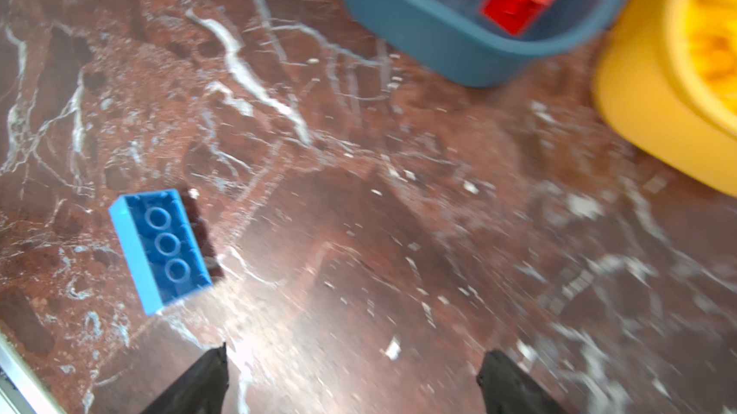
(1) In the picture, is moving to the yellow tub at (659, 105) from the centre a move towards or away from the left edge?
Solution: Away from
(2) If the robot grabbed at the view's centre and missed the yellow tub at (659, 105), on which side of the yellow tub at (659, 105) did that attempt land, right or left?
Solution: Left
